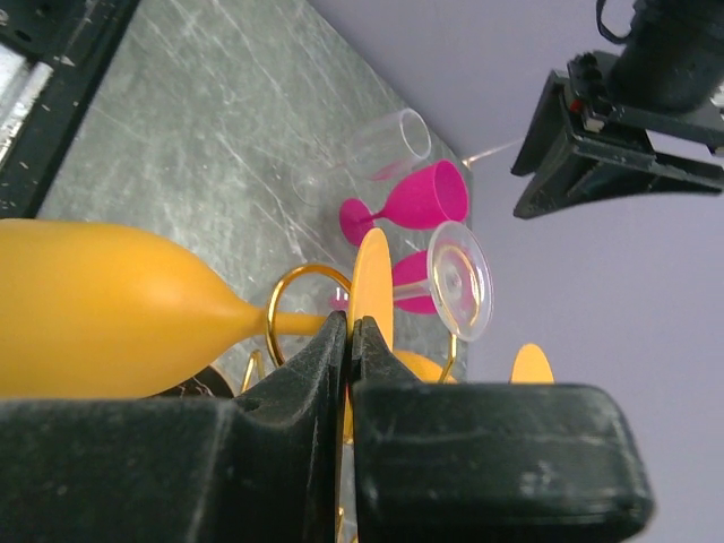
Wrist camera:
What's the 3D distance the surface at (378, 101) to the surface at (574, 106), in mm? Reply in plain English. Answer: Straight-line distance, the surface at (378, 101) to the surface at (574, 106): 555 millimeters.
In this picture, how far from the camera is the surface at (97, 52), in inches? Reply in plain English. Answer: From where the picture was taken, the surface at (97, 52) is about 16.8 inches away.
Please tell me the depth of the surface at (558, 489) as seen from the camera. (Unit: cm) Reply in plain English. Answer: The distance from the camera to the surface at (558, 489) is 3.0 centimeters.
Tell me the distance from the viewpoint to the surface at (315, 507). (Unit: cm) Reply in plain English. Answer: Looking through the camera, the surface at (315, 507) is about 6.8 centimeters away.
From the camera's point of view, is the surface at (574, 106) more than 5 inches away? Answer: Yes
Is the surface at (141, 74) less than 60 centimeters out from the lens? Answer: Yes
